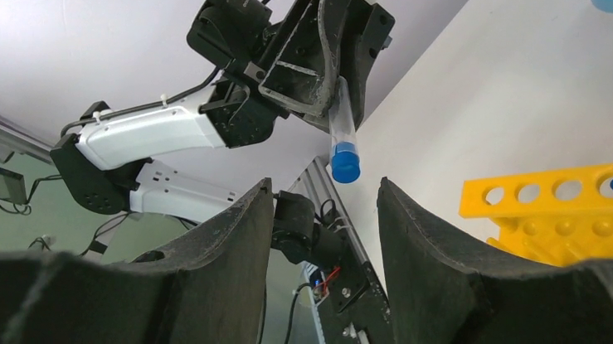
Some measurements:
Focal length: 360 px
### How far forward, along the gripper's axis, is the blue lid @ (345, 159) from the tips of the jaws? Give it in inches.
Around 0.4 inches.

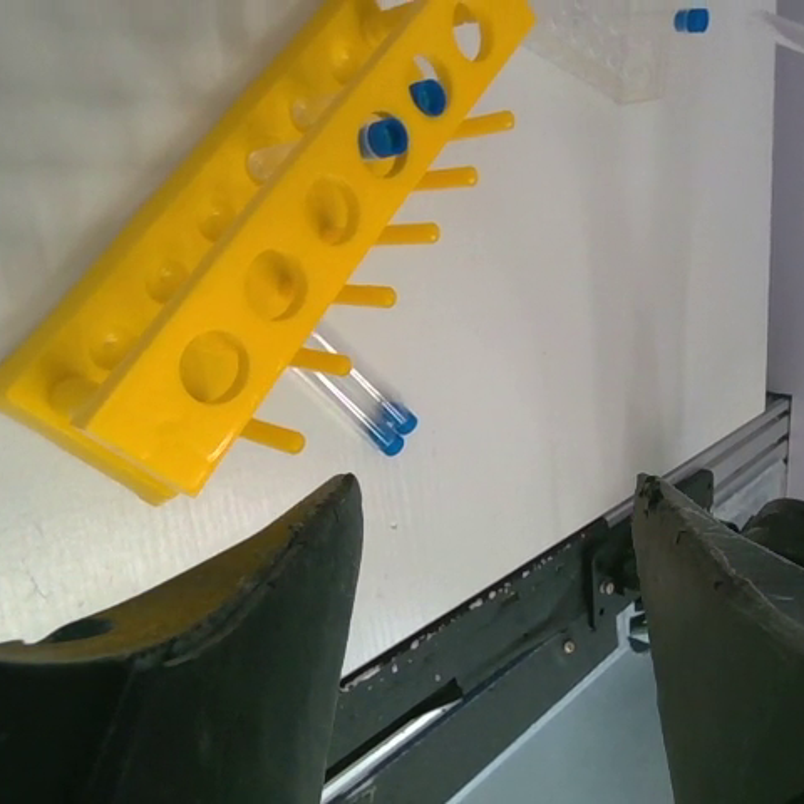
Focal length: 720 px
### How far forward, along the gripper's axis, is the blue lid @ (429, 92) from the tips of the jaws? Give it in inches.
Around 6.6 inches.

